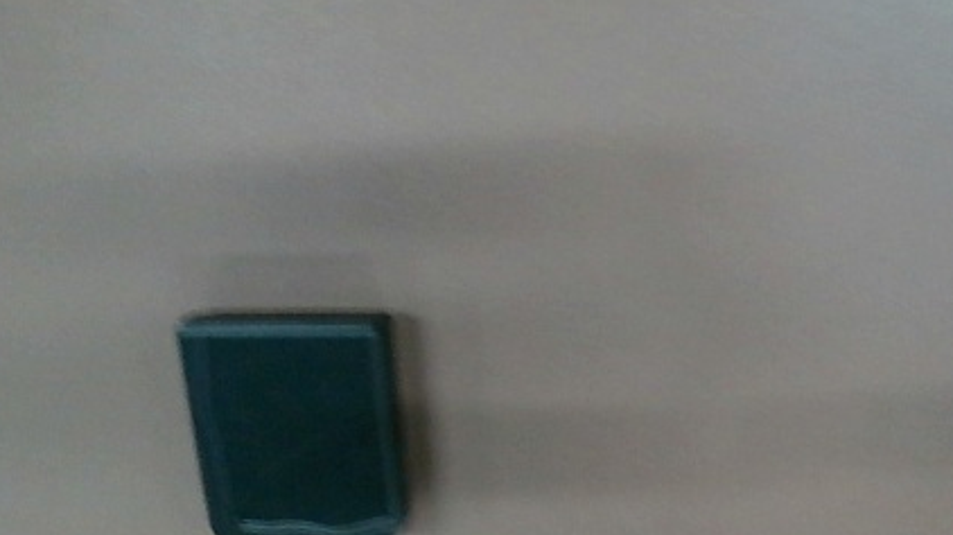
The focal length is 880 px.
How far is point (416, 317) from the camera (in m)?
0.29
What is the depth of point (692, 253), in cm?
27.0
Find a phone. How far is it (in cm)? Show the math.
Position in the image: (292, 425)
Endpoints: (194, 435), (401, 423)
Size in the image = sqrt((401 - 194)^2 + (435 - 423)^2) = 207 px
Physical size: about 7.1 cm
Depth = focal length * physical size / size in the image = 880 * 7.1 / 207 = 30.2 cm
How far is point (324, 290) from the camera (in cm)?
29.1
